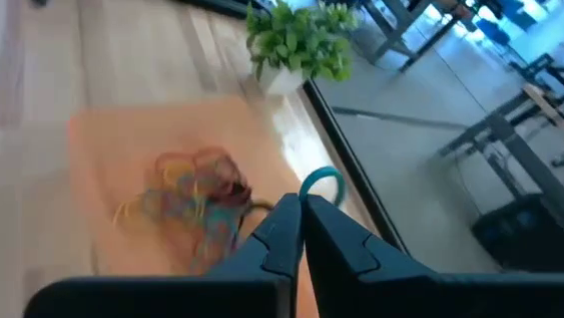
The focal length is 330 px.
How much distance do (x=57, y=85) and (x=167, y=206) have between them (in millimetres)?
171

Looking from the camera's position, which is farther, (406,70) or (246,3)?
(406,70)

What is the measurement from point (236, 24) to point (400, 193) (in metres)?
1.920

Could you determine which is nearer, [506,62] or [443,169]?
[443,169]

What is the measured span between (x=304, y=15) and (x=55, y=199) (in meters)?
0.351

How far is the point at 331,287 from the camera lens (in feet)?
0.259

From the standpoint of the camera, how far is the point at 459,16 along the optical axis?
2939 mm

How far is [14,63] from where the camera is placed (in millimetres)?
318

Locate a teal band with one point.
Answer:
(321, 185)

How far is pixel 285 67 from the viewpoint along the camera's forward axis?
0.455 m

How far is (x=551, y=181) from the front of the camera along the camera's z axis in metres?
2.233

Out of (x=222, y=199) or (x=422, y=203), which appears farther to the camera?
(x=422, y=203)

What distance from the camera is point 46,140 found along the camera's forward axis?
292mm

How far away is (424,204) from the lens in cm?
230.8

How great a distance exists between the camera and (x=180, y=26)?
50.2cm

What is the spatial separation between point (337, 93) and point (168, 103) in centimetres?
228.5

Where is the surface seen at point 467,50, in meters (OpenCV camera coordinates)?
(2.235, -1.305, 3.930)

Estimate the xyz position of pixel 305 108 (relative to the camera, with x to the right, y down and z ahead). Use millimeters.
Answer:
(39, -85, 557)
